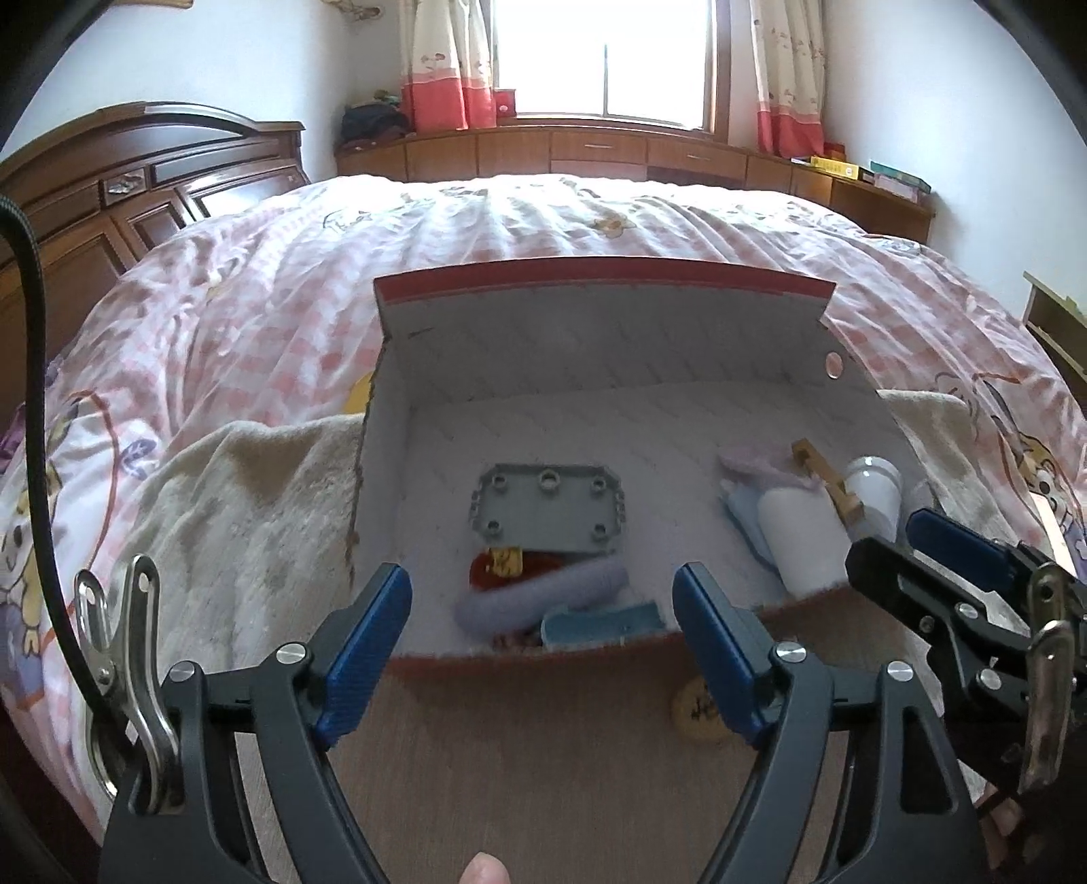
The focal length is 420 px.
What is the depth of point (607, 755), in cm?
13.5
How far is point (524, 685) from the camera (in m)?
0.154
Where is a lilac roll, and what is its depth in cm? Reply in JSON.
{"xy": [545, 599], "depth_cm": 15.3}
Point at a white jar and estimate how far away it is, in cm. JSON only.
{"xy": [873, 486], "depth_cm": 16.6}
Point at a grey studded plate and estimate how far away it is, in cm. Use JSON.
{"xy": [547, 506], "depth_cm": 18.6}
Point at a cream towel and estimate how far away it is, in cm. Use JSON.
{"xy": [253, 517], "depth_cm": 20.2}
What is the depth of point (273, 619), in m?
0.163
